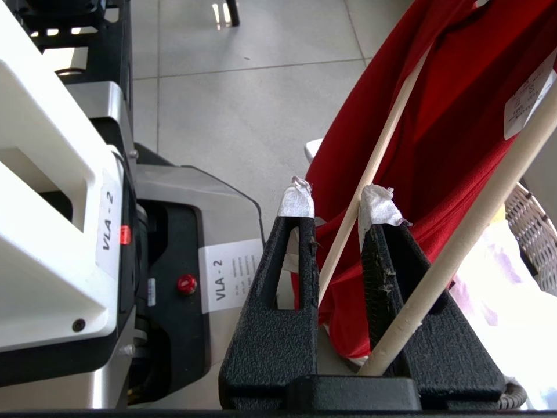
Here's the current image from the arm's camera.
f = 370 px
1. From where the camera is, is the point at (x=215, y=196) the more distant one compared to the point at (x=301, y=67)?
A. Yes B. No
B
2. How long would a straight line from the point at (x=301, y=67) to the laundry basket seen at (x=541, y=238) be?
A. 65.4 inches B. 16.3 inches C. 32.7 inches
C
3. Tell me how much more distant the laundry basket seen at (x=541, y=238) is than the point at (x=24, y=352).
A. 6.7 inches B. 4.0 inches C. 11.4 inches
A
